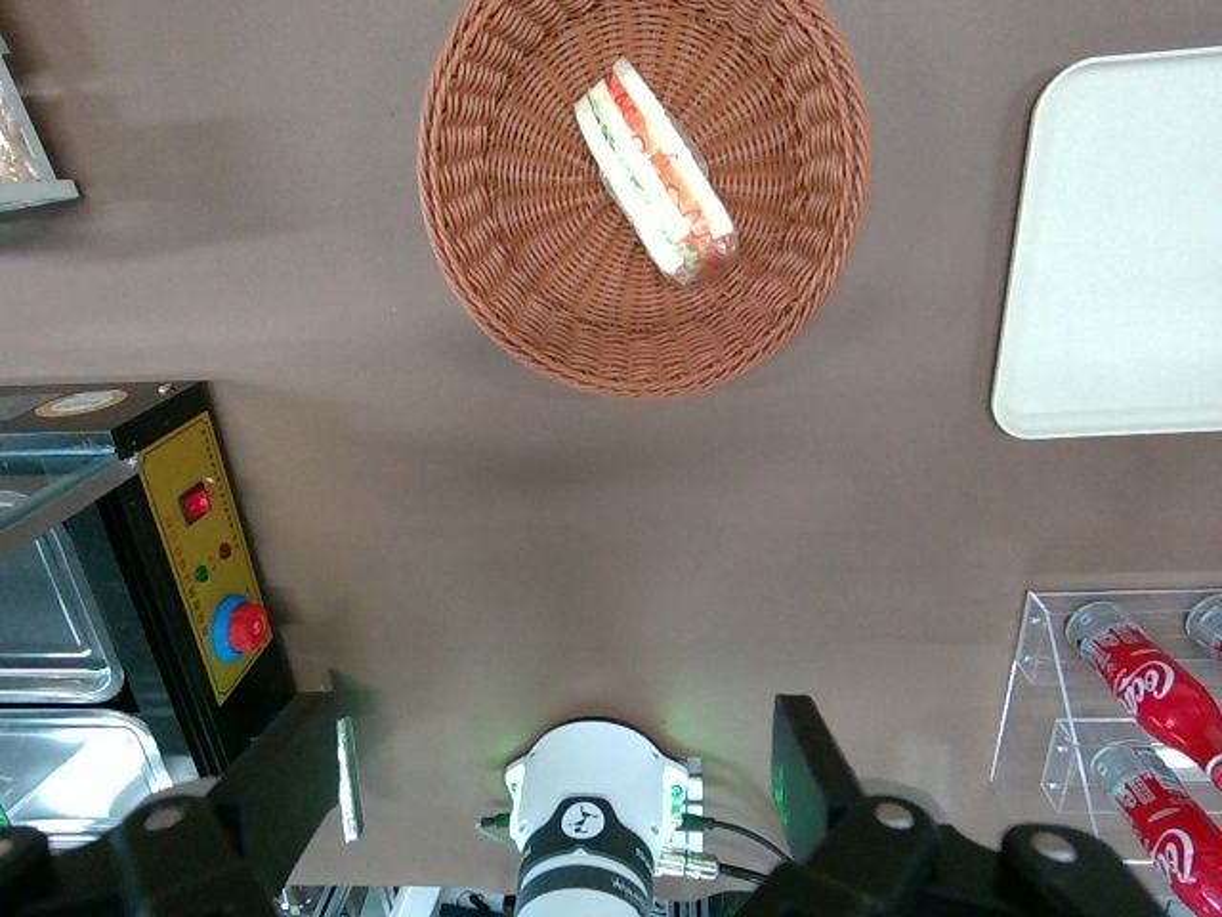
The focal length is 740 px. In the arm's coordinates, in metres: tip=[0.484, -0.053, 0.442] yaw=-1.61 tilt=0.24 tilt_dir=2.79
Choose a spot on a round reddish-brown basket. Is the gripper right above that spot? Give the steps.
Round reddish-brown basket: at (518, 230)
Spot straight below the gripper: (639, 318)
Offset right in the picture ≈ -0.088 m
Offset up in the picture ≈ 0.065 m
Picture right, in the arm's axes = (cos(yaw), sin(yaw)) = (cos(-1.61), sin(-1.61)) = (-0.039, -0.999)
Picture up, in the arm's axes = (-sin(yaw), cos(yaw)) = (0.999, -0.039)
Move = offset right × picture right + offset up × picture up = -0.088 × (-0.039, -0.999) + 0.065 × (0.999, -0.039) = (0.068, 0.085) m
New position = tip + move = (0.484, -0.053) + (0.068, 0.085) = (0.552, 0.032) m
Length of the move = √(0.068² + 0.085²) = 0.109 m
Lined up (within 0.02 m)? 0.109 ≥ 0.02, so no
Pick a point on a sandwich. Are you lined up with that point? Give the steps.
Sandwich: at (653, 170)
Spot straight below the gripper: (639, 318)
Offset right in the picture ≈ 0.012 m
Offset up in the picture ≈ 0.105 m
Picture right, in the arm's axes = (cos(yaw), sin(yaw)) = (cos(-1.61), sin(-1.61)) = (-0.039, -0.999)
Picture up, in the arm's axes = (-sin(yaw), cos(yaw)) = (0.999, -0.039)
Move = offset right × picture right + offset up × picture up = 0.012 × (-0.039, -0.999) + 0.105 × (0.999, -0.039) = (0.104, -0.016) m
New position = tip + move = (0.484, -0.053) + (0.104, -0.016) = (0.588, -0.069) m
Length of the move = √(0.104² + (-0.016)²) = 0.105 m
Lined up (within 0.02 m)? 0.105 ≥ 0.02, so no
